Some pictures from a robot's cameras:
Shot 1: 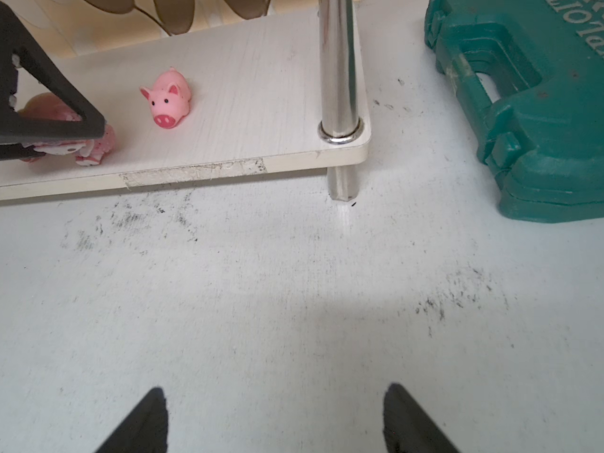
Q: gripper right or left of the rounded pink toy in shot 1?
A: Right.
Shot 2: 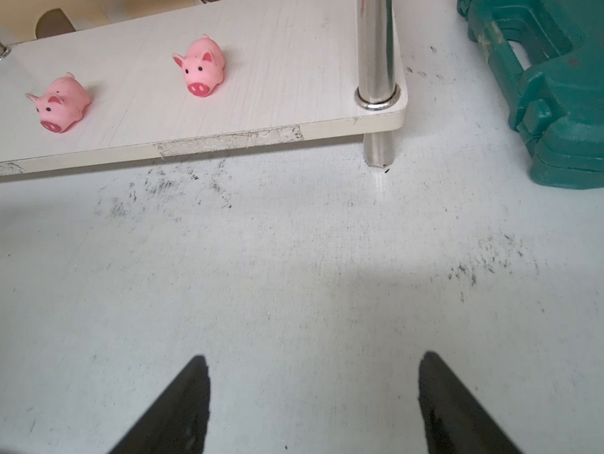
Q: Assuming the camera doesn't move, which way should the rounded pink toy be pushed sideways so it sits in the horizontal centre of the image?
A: Right.
